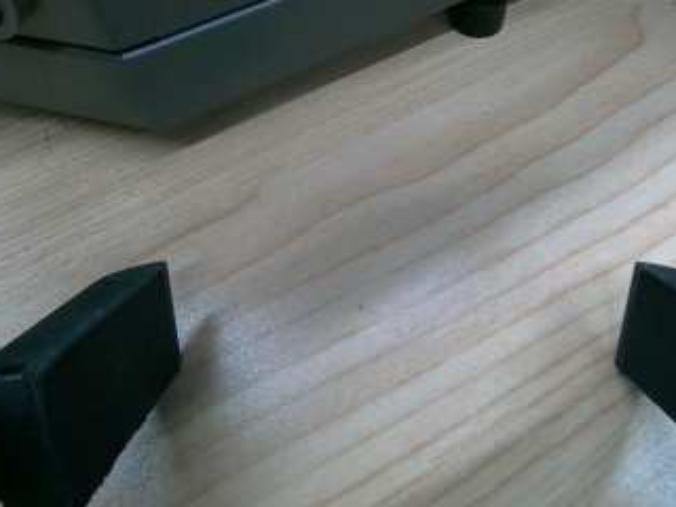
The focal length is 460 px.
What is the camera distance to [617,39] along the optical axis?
15.1 centimetres

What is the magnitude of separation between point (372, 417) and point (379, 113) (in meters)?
0.087

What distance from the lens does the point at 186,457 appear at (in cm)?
9.6

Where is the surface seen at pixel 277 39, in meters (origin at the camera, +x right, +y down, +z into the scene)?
(-0.015, -0.053, 0.114)

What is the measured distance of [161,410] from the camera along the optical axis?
0.328 feet

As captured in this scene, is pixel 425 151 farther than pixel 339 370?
Yes

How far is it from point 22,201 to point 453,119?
12.3cm

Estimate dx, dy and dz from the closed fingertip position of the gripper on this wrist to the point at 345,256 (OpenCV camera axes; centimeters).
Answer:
(-1.1, -0.7, 0.3)

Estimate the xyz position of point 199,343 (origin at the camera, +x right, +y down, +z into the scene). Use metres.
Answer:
(-0.032, 0.021, 0.107)

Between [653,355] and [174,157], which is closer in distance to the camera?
[653,355]

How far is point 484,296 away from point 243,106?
0.294 feet

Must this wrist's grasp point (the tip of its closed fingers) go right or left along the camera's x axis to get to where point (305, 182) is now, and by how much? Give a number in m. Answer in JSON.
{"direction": "left", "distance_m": 0.022}

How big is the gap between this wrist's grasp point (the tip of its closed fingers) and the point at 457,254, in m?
0.019

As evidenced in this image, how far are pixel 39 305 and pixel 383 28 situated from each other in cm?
11.6

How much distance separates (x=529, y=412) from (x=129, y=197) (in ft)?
0.372

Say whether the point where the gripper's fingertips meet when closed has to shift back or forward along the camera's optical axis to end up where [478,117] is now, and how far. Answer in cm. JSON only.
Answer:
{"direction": "forward", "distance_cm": 2.4}

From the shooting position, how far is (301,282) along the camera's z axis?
0.113 metres

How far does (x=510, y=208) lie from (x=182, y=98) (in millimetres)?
88

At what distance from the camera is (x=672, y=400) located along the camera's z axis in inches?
2.98

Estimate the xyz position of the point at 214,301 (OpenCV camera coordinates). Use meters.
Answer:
(-0.030, 0.011, 0.112)

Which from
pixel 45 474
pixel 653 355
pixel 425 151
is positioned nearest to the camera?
pixel 45 474

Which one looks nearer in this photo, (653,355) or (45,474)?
(45,474)

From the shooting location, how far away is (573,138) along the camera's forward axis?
0.435 ft

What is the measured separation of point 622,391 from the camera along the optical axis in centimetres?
9.9

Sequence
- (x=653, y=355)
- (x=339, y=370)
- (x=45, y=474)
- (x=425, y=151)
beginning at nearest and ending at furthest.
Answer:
(x=45, y=474) < (x=653, y=355) < (x=339, y=370) < (x=425, y=151)

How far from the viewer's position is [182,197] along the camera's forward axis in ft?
0.412

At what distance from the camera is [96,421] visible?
0.213 feet
